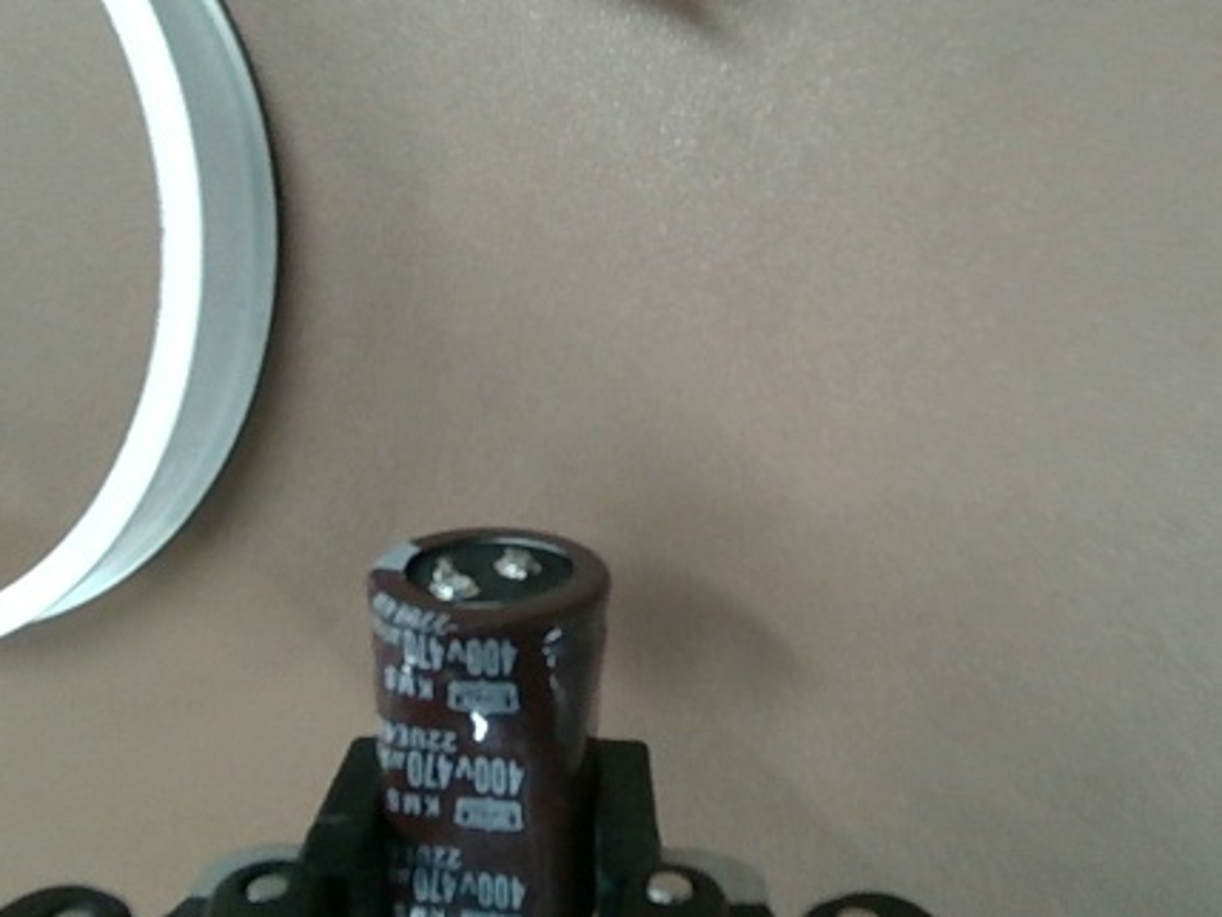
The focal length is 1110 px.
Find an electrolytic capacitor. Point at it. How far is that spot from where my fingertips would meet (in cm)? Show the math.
Where the fingertips would meet: pixel (495, 842), depth ≈ 16.4 cm
Electrolytic capacitor: pixel (485, 770), depth ≈ 12.9 cm
Ahead = object depth − fingertip depth = 12.9 − 16.4 = -3.5 cm
Right of the fingertips ≈ 0.1 cm
Down from the fingertips ≈ -2.2 cm
Distance = √(ahead² + right² + down²) = √((-3.5)² + 0.1² + (-2.2)²) = 4.1 cm
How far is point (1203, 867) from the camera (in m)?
0.169
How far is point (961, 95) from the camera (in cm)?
16.6
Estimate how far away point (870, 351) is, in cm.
17.4
